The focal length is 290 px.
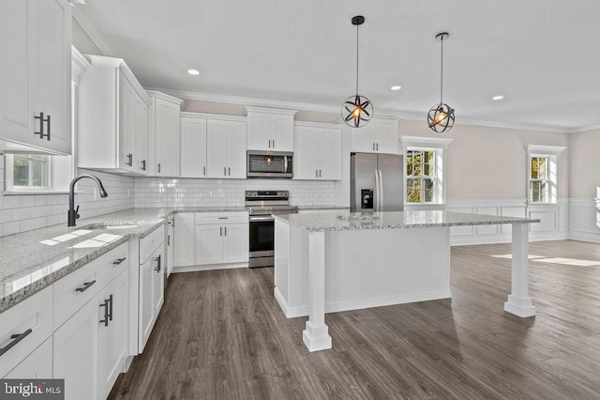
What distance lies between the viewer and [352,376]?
6.08 feet

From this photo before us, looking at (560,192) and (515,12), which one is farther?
(560,192)

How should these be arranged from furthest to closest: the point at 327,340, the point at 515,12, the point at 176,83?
1. the point at 176,83
2. the point at 515,12
3. the point at 327,340

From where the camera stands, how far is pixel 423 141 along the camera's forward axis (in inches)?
235

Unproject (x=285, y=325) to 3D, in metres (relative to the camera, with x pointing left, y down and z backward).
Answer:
(0.13, 1.10, -2.54)

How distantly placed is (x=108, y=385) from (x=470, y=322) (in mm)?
2757

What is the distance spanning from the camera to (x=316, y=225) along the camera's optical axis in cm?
215

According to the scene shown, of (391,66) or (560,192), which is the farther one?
(560,192)

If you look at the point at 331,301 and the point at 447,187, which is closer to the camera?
the point at 331,301

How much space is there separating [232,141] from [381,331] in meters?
3.47

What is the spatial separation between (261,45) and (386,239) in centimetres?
249

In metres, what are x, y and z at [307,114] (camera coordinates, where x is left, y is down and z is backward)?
(-0.13, -1.59, -5.38)

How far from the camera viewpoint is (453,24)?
2795mm

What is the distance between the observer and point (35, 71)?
4.60ft

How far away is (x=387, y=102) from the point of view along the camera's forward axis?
205 inches

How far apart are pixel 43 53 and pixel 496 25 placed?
3.59m

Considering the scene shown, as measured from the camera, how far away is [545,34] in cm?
295

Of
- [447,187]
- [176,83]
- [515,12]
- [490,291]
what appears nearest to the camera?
[515,12]

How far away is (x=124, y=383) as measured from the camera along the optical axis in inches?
69.8

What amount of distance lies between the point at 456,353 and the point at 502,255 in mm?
4031

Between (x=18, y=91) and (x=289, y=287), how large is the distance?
2226 millimetres

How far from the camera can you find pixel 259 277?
13.0ft

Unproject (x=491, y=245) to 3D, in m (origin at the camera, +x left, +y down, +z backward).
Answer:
(-4.14, 0.98, -6.27)
